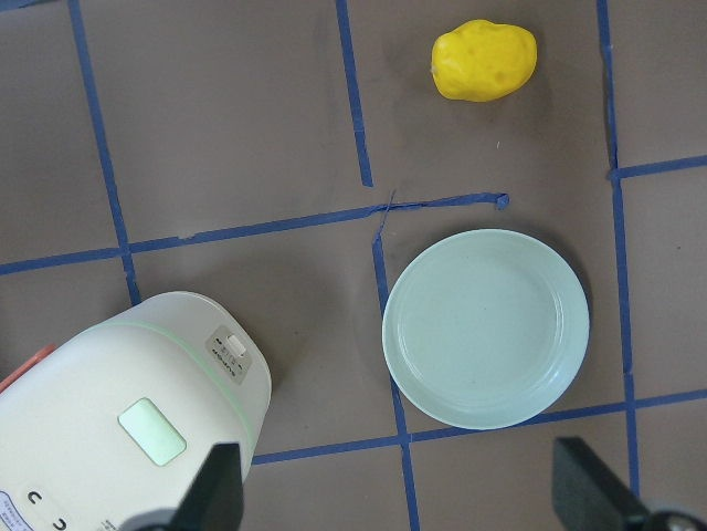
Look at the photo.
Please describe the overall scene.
The view looks down on a brownish surface marked with a grid of blue tape. A pale plate lies right of centre, with a yellow lumpy object above it and a white rounded appliance at the lower left. Dark gripper fingers intrude at the bottom edge.
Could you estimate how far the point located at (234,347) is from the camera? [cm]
43.1
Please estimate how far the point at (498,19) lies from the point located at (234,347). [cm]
37.6
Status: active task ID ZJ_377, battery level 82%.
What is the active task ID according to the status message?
The task ID is ZJ_377.
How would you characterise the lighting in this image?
The lighting is soft and fairly even, with only faint shadows around the objects.
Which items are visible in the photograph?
A pale round plate, a yellow lumpy object, a white rounded appliance, strips of blue tape, part of a reddish object and dark gripper fingers are visible.
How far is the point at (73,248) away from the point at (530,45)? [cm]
46.1
